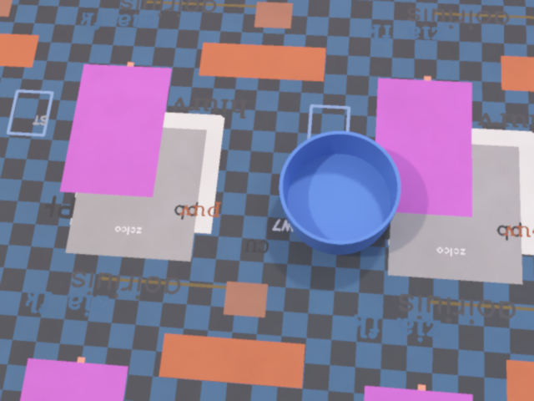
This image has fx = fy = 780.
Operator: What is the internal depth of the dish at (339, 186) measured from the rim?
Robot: approx. 2.9 centimeters
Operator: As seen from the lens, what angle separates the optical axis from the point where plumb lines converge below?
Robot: approx. 20 deg
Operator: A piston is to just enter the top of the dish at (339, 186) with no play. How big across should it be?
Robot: approx. 7.5 centimeters
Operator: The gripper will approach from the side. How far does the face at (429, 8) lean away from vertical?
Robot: approx. 90 deg
